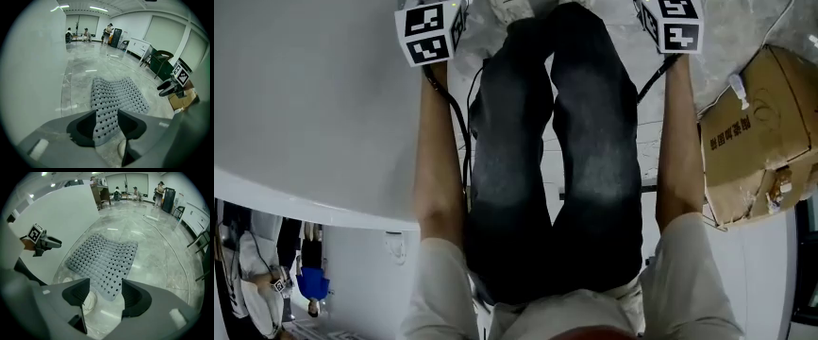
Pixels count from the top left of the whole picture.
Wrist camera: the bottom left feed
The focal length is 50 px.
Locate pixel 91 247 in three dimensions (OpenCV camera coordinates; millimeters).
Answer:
(-111, -56, 364)

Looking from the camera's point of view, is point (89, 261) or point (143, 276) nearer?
point (143, 276)

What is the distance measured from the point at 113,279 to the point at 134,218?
792 millimetres

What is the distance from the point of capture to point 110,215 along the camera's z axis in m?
0.734

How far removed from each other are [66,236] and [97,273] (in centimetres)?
46.9

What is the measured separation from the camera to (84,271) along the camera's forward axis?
298 mm

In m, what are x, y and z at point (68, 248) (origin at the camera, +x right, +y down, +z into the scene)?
(-0.406, -0.065, 0.456)

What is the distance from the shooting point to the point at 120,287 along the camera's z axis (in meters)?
0.198

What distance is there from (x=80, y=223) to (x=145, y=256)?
0.712 metres

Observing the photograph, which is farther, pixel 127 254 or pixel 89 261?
pixel 89 261

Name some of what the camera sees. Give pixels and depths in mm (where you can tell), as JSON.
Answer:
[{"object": "white cable", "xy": [159, 232]}, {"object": "bath mat", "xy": [103, 259], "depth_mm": 322}]

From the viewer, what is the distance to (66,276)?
317 millimetres

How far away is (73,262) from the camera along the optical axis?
31.8cm

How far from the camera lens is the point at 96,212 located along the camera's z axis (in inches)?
25.19

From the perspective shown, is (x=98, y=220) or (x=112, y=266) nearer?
(x=112, y=266)

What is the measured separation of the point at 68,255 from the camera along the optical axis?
0.431 meters

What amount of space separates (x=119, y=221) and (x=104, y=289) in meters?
0.693

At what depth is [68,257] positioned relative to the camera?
0.335m
